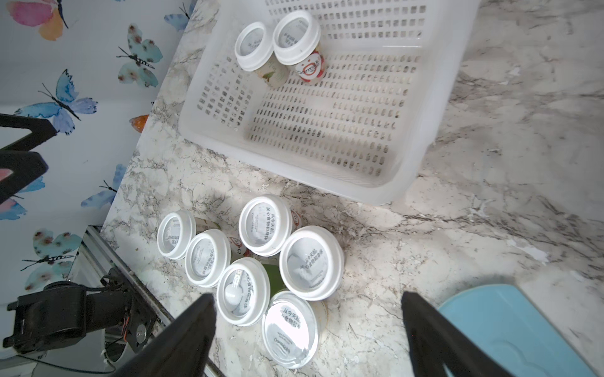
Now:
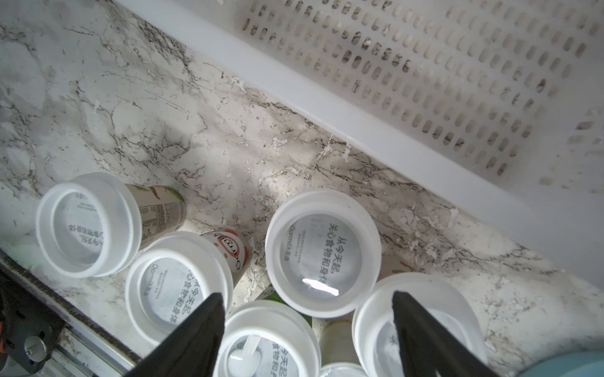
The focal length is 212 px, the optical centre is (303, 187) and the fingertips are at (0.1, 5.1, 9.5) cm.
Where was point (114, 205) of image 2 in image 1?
[186, 220]
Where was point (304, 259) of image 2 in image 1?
[258, 229]
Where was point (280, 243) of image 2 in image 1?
[246, 222]
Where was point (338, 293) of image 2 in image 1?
[272, 242]
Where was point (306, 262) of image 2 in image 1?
[259, 230]
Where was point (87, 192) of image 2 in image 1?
[177, 215]
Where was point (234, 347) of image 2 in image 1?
[228, 282]
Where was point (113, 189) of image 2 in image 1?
[186, 214]
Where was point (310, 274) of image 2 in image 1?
[260, 236]
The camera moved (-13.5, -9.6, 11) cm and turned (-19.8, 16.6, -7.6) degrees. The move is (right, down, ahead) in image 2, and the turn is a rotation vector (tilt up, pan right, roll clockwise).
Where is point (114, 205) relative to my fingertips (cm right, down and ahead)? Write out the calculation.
In image 1: (186, 220)
Lens distortion: small
Corrected for the turn = (186, 220) rotated by (19.8, -16.6, 7.6) degrees = (84, 119)
Shift in y = 119 − 205 = -86 px
Pixels from centre = 119 − 187 = -68 px
Depth = (focal length × move down − pixels from centre × move ahead) ÷ shift = (212 × (-9.6) − (-68) × 11) ÷ (-86) = (-2035.2 − (-748)) ÷ (-86) = -1287.2 ÷ (-86) = 15.0 cm
Right of the camera = (x − centre x) × depth ÷ focal length = (114 − 303) × 15.0 ÷ 212 = -13.4 cm
Down from the camera = (y − centre y) × depth ÷ focal length = (205 − 187) × 15.0 ÷ 212 = 1.3 cm
From the fingertips = (right, down, depth) − fingertips = (-13.4, 1.3, 15.0) − (0.1, 5.1, 9.5) = (-13.5, -3.8, 5.5) cm
Between the fingers? no
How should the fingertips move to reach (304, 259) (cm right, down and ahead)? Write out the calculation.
In image 1: (258, 229)
Lens distortion: small
Corrected for the turn = (258, 229) rotated by (19.8, -16.6, 7.6) degrees = (187, 144)
Shift in x = 187 − 304 = -117 px
Pixels from centre = 187 − 303 = -116 px
Depth = (focal length × move right − pixels from centre × move ahead) ÷ shift = (212 × (-13.5) − (-116) × 11) ÷ (-117) = (-2862 − (-1276)) ÷ (-117) = -1586 ÷ (-117) = 13.6 cm
Right of the camera ≈ 0.1 cm
Down from the camera ≈ 4.3 cm
From the fingertips = (right, down, depth) − fingertips = (0.1, 4.3, 13.6) − (0.1, 5.1, 9.5) = (0.0, -0.8, 4.1) cm
Between the fingers? no
